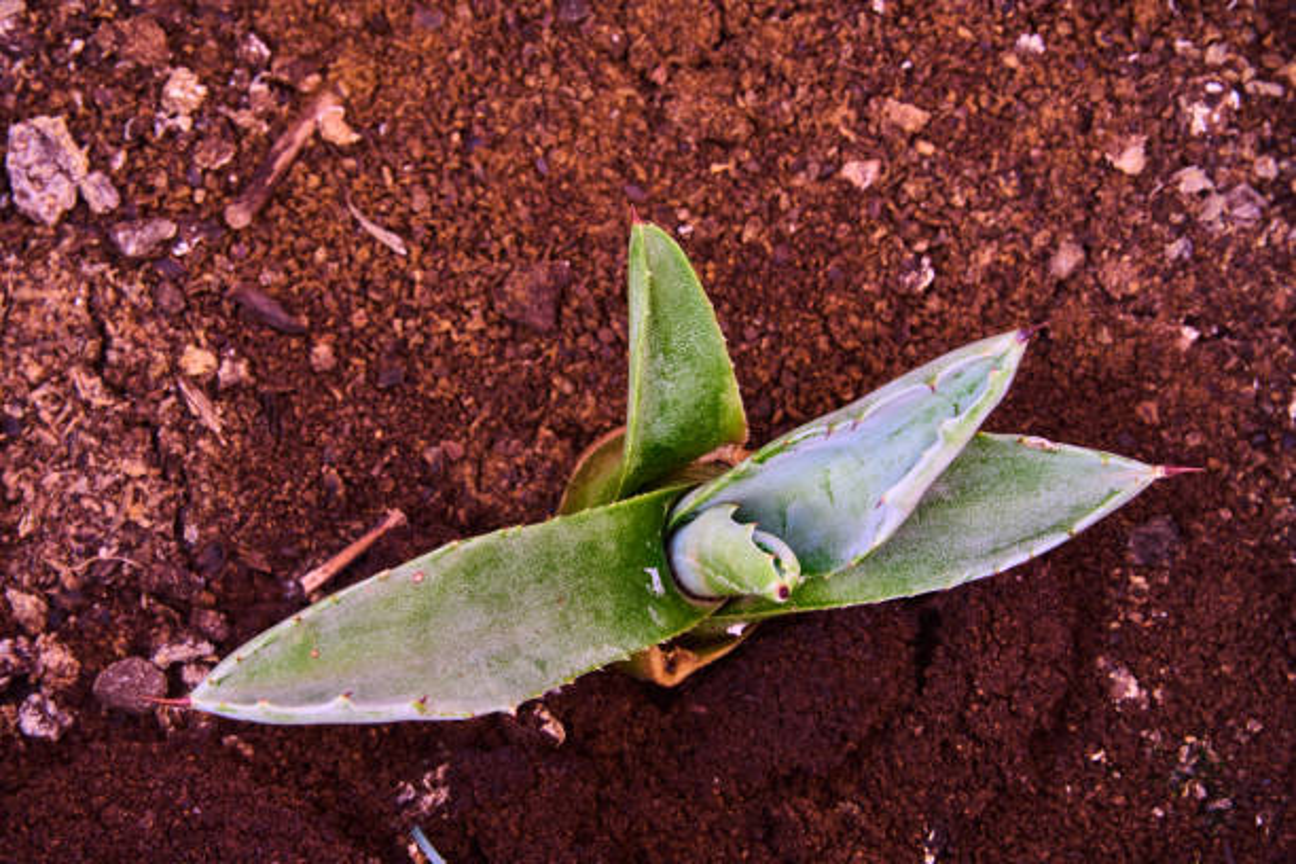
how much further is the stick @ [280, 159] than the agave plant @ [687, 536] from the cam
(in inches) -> ~2.5 inches.
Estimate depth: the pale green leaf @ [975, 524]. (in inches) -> ~11.1 inches.
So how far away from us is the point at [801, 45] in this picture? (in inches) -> ~13.8 inches.
